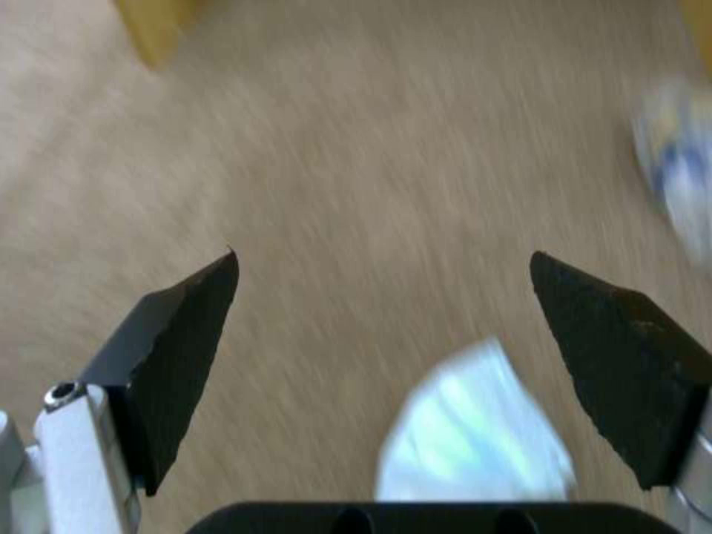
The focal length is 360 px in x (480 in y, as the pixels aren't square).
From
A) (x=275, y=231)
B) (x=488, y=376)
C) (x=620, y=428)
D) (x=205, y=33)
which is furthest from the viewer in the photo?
(x=205, y=33)

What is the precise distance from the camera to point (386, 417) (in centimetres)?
25.5

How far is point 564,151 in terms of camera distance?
1.097ft

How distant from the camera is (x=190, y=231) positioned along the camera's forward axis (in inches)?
13.43

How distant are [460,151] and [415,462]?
0.722 ft

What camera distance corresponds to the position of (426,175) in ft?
1.115

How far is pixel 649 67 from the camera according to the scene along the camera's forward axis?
1.204 feet

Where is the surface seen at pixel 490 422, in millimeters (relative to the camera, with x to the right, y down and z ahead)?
(91, 79, 242)

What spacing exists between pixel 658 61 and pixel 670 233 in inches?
6.69

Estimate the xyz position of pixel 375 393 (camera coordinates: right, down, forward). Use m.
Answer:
(0.014, 0.070, 0.262)

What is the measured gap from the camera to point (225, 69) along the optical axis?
0.438m

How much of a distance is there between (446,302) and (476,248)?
0.155ft

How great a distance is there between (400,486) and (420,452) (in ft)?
0.067

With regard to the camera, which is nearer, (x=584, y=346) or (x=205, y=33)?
(x=584, y=346)

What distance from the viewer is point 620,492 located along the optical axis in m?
0.222

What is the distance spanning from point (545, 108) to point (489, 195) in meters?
0.106

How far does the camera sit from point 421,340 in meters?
0.275

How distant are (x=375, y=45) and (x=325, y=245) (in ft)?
0.716

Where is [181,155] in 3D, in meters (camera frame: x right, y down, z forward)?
(-0.188, -0.090, 0.385)

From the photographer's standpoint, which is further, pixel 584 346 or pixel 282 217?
pixel 282 217

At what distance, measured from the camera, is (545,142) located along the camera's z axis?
0.341m

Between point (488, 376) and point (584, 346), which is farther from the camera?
point (488, 376)

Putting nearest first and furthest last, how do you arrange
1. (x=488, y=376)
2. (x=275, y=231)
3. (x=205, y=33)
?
(x=488, y=376), (x=275, y=231), (x=205, y=33)
